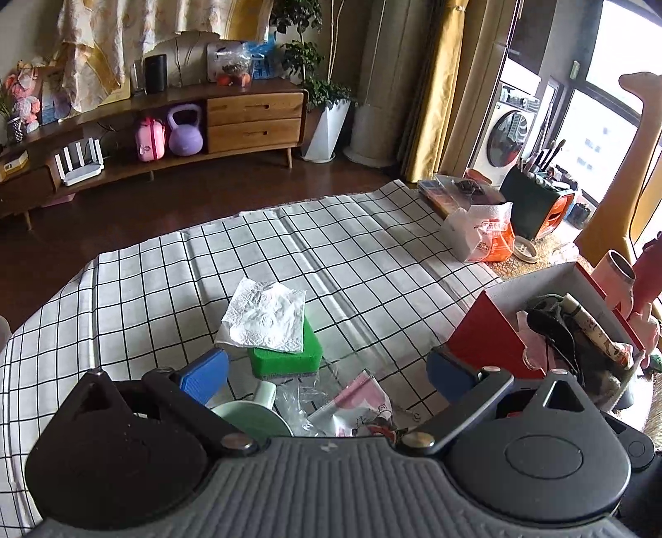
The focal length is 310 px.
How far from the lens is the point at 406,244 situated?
533mm

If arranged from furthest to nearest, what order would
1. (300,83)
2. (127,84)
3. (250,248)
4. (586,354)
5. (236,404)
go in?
1. (300,83)
2. (127,84)
3. (250,248)
4. (586,354)
5. (236,404)

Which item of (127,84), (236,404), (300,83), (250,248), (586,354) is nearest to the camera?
(236,404)

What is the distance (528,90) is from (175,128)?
90.47 inches

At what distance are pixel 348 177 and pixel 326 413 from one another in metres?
1.62

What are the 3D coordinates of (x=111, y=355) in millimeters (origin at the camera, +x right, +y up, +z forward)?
(-268, -99, 306)

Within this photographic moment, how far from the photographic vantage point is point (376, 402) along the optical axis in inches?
11.20

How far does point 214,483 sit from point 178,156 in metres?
1.61

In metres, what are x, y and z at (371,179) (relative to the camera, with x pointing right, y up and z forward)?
(0.258, 0.564, 1.761)

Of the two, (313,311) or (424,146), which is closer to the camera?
(313,311)

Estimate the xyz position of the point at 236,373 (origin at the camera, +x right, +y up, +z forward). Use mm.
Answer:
(-103, -110, 327)

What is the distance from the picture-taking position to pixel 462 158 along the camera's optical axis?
169.0 centimetres

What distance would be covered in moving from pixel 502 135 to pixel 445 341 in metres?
2.00

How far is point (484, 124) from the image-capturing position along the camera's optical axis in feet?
4.91

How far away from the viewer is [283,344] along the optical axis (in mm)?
294

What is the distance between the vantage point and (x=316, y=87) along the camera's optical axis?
1.40 m

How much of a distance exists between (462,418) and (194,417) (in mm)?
66

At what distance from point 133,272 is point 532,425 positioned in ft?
1.61

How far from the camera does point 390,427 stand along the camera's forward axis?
27.4 cm

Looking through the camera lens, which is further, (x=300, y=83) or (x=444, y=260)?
(x=300, y=83)

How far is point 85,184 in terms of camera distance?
1143 mm

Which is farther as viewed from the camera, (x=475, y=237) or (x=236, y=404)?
(x=475, y=237)

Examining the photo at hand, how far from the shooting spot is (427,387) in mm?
346
